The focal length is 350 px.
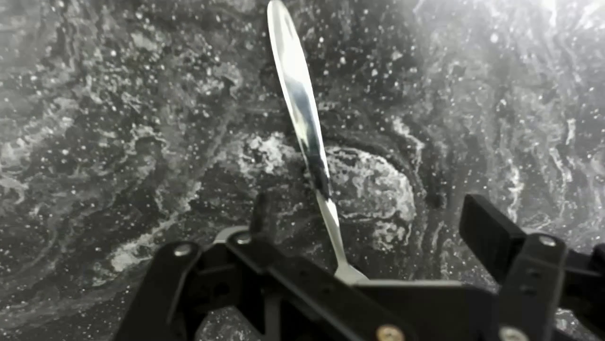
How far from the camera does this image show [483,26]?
0.151 m

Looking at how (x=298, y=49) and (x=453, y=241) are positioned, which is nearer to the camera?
(x=298, y=49)

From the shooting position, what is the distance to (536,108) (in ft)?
0.530

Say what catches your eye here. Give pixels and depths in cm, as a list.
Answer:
- silvery fork (310,135): 15.6 cm

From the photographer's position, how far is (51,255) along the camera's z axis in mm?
179

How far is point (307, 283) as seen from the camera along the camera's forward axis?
0.285ft

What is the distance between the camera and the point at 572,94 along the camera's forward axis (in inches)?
6.30

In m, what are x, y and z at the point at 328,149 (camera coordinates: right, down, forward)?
(0.012, -0.011, 0.166)

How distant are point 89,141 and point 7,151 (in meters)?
0.039

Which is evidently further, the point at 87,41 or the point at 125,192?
the point at 125,192

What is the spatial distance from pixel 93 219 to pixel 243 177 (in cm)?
7.9

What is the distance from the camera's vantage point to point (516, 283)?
8.7 centimetres

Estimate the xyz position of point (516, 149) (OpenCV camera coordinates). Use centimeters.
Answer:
(10.2, -1.0, 16.7)

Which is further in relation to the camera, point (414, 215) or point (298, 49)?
point (414, 215)

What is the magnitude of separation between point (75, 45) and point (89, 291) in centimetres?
12.5

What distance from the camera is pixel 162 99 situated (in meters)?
0.157

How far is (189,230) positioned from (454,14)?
0.523 ft

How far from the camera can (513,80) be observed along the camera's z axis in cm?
15.8
